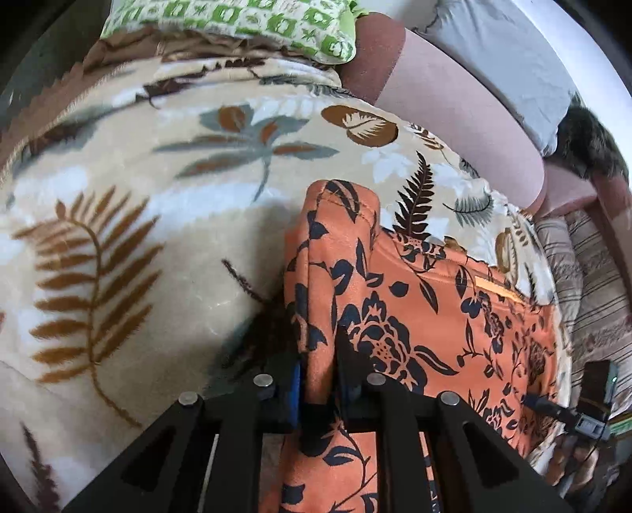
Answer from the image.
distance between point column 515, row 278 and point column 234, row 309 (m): 0.460
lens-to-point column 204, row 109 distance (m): 0.195
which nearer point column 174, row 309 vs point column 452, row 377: point column 174, row 309
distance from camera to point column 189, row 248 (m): 0.138
